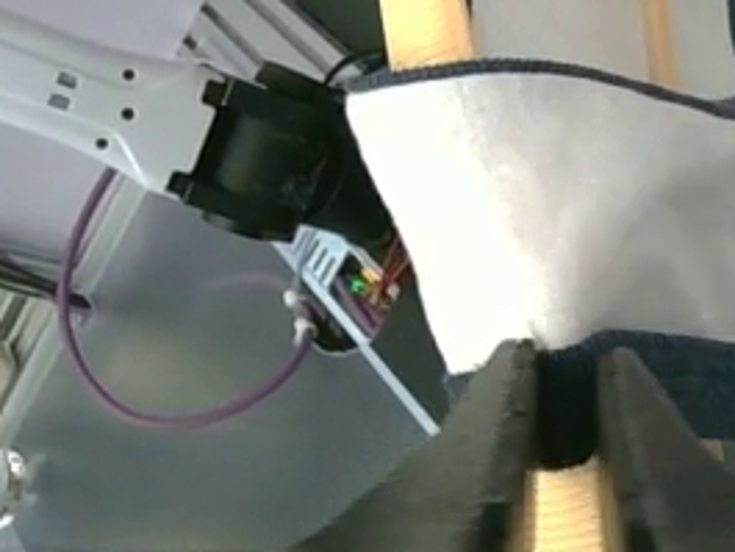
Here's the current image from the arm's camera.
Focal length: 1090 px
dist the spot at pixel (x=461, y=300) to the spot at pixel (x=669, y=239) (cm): 3.9
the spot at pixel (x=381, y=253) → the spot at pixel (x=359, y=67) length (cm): 14.7
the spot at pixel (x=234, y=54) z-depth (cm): 84.2
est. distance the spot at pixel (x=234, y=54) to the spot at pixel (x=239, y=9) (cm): 3.7
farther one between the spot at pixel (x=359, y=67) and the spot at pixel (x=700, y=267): spot at pixel (x=359, y=67)
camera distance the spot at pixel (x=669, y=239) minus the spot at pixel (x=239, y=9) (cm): -67.9
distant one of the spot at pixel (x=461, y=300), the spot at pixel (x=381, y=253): spot at pixel (x=381, y=253)
